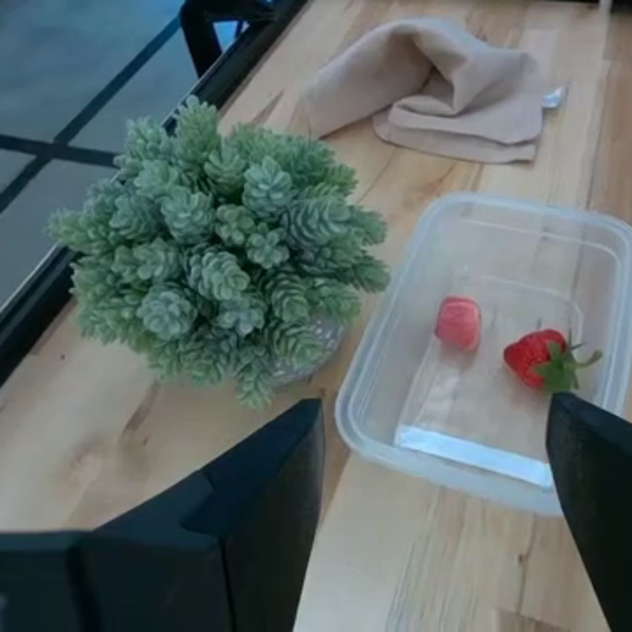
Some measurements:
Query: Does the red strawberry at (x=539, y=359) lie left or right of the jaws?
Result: right
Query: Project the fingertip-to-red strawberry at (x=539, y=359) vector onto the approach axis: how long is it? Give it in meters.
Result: around 0.176 m
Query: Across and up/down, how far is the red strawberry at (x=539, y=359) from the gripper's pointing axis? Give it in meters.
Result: right by 0.073 m, then down by 0.064 m
